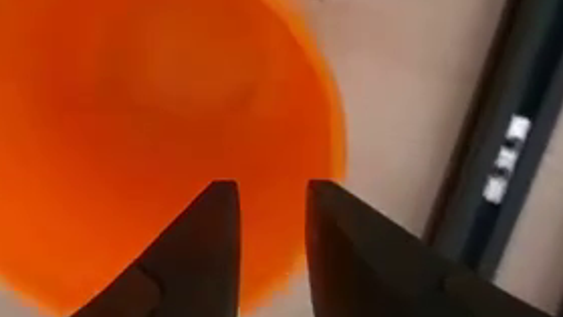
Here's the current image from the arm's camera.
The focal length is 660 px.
Query: How far is pixel (461,57) from where the picture was taken? Tell me briefly.
Result: It's about 22.3 centimeters away.
Query: How far into the scene is pixel (408,116), counting from the camera? Tell me briefly.
Result: I'd say 22.9 centimeters.
Query: Estimate the real-world distance between pixel (55,184) and pixel (448,279). Tell me briefly.
Result: It's about 12.6 centimeters.
Query: What's farther from the viewpoint: pixel (509,35) or pixel (448,279)? Tell me briefly.
Result: Looks like pixel (509,35).
Query: What's the range from the camera to pixel (374,79)? Tell me briefly.
Result: About 22.5 centimeters.
Query: Which is further off, pixel (55,184) or pixel (543,31)? Tell me briefly.
Result: Pixel (543,31) is further.
